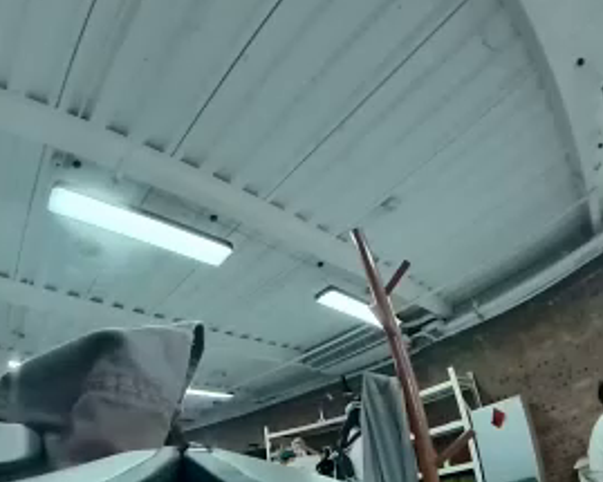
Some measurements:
What depth does the camera see the spot at pixel (290, 142) at?
Looking through the camera, the spot at pixel (290, 142) is about 2.11 metres away.

Compute the depth of the spot at pixel (341, 10) in camera coordinates.
Along the camera's viewing axis, the spot at pixel (341, 10) is 1.57 metres out.

Order the spot at pixel (50, 261) and the spot at pixel (483, 285) by distance to the camera: which is closest?
In the comparison between the spot at pixel (50, 261) and the spot at pixel (483, 285), the closer to the camera is the spot at pixel (50, 261).

